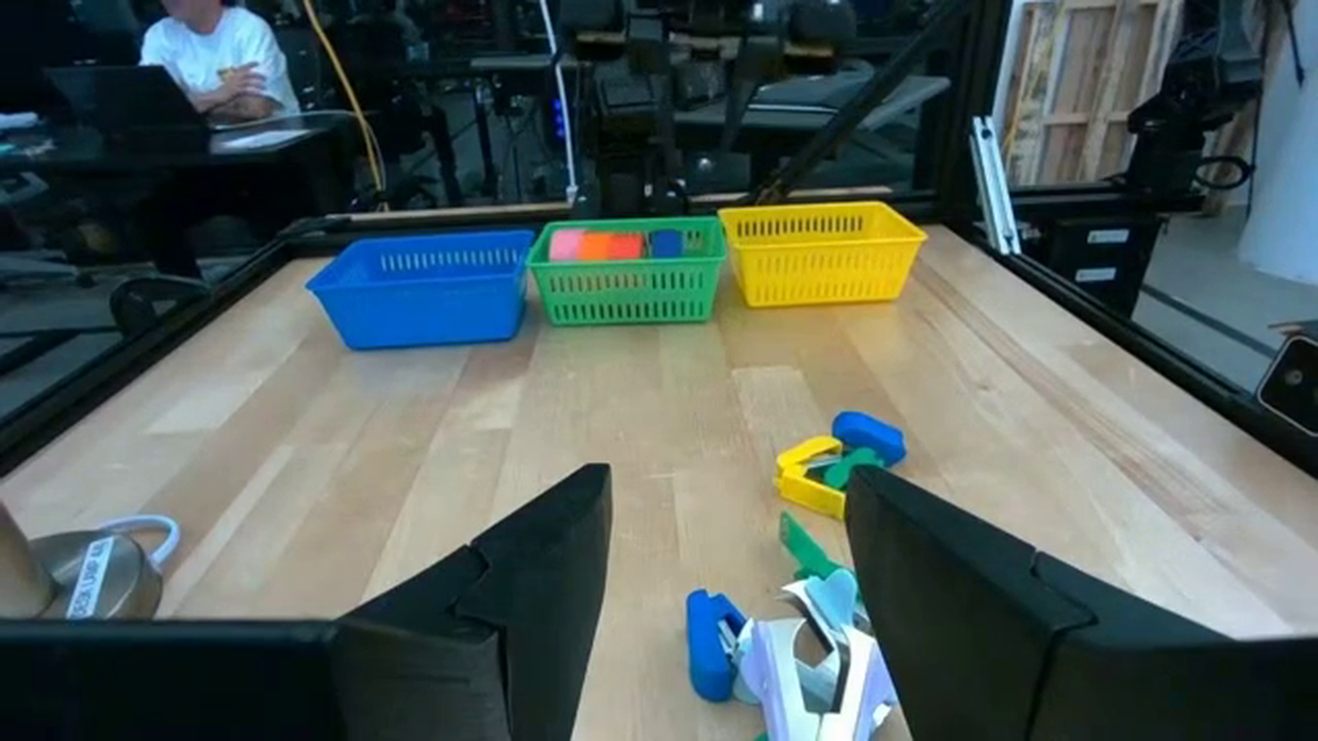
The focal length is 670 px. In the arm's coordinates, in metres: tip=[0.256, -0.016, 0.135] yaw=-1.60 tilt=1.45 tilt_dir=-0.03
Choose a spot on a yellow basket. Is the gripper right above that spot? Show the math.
Yellow basket: at (826, 254)
Where the gripper would land: below the picture
Offset right in the picture ≈ 0.113 m
Offset up in the picture ≈ 0.416 m
Picture right, in the arm's axes = (cos(yaw), sin(yaw)) = (cos(-1.60), sin(-1.60)) = (-0.029, -1.000)
Picture up, in the arm's axes = (-sin(yaw), cos(yaw)) = (1.000, -0.029)
Move = offset right × picture right + offset up × picture up = 0.113 × (-0.029, -1.000) + 0.416 × (1.000, -0.029) = (0.413, -0.125) m
Goal = tip + move = (0.256, -0.016) + (0.413, -0.125) = (0.669, -0.141) m
Distance to move = √(0.413² + (-0.125)²) = 0.432 m
Lined up (within 0.02 m)? 0.432 ≥ 0.02, so no
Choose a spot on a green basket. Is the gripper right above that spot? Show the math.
Green basket: at (602, 291)
Where the gripper would land: below the picture
Offset right in the picture ≈ -0.061 m
Offset up in the picture ≈ 0.393 m
Picture right, in the arm's axes = (cos(yaw), sin(yaw)) = (cos(-1.60), sin(-1.60)) = (-0.029, -1.000)
Picture up, in the arm's axes = (-sin(yaw), cos(yaw)) = (1.000, -0.029)
Move = offset right × picture right + offset up × picture up = -0.061 × (-0.029, -1.000) + 0.393 × (1.000, -0.029) = (0.395, 0.050) m
Goal = tip + move = (0.256, -0.016) + (0.395, 0.050) = (0.651, 0.034) m
Distance to move = √(0.395² + 0.050²) = 0.398 m
Lined up (within 0.02 m)? 0.398 ≥ 0.02, so no
